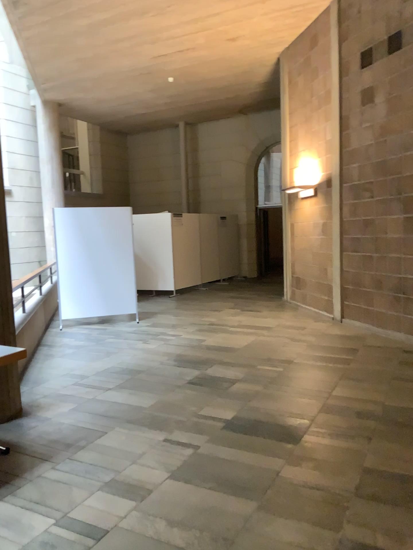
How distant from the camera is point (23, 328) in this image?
428cm

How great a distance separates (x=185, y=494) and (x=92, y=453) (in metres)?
0.84

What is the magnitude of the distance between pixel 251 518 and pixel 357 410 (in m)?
1.64

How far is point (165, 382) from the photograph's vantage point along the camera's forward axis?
14.7ft

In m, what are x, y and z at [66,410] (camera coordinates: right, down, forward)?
(-1.19, 1.16, 3.86)

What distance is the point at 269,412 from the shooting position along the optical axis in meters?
3.71

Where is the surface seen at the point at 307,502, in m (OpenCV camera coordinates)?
(0.55, 1.26, 2.51)

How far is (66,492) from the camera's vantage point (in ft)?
8.76

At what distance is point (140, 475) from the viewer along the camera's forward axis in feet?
9.28

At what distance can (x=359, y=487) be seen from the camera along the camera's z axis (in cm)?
263

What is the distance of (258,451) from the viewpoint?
3092 mm

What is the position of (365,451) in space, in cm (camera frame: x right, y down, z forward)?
(106, 119, 305)

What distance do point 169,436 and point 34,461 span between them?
3.05ft

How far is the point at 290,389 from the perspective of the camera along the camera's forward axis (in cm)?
422

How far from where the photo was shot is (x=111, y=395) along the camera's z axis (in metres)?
4.18
